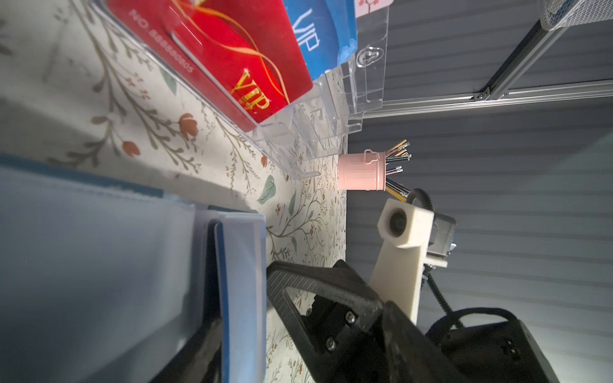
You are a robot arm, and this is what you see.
The camera's distance to the spot at pixel column 324, row 56 comes out to 5 inches.
Measured point to point, the spot at pixel column 208, row 197 and the spot at pixel column 248, row 137 are 2 inches apart.
From where the picture was taken, the spot at pixel column 278, row 236 is about 8 inches away.
In camera coordinates, the spot at pixel column 208, row 197 has a depth of 5 inches.
In camera coordinates, the spot at pixel column 332, row 297 has a depth of 6 inches.
The range from the camera to the spot at pixel column 448, row 48 is 21 inches.
The range from the camera to the spot at pixel column 248, row 137 is 6 inches.
The spot at pixel column 52, row 155 lies at a distance from the spot at pixel column 332, row 297 of about 6 inches.
